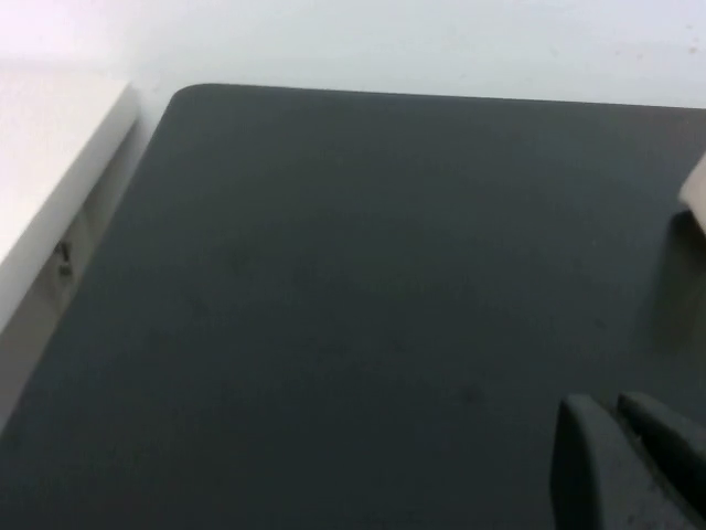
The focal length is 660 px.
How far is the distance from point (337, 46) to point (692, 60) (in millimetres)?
306

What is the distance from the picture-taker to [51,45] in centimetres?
58.2

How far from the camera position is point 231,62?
1.928ft

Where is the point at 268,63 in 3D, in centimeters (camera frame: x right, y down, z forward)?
(-7.0, -18.5, 58.7)

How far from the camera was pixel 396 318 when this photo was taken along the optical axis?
1.186ft

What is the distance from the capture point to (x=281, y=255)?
1.315 ft

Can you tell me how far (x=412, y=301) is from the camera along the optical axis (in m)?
0.372

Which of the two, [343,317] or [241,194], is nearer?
[343,317]

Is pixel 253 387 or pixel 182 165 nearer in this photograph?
pixel 253 387

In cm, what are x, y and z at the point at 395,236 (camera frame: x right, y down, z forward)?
(3.0, -2.3, 42.0)

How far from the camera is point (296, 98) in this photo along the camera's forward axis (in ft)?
1.876

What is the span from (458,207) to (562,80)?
0.723 ft

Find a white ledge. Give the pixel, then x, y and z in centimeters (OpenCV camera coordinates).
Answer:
[55,166], at (-20.8, -7.6, 47.6)

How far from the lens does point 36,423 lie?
29.9cm

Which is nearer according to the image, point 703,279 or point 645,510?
point 645,510

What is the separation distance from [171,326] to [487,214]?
0.713ft

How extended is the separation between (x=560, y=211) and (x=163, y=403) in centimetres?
28.7

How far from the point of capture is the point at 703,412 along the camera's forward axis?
0.320 m
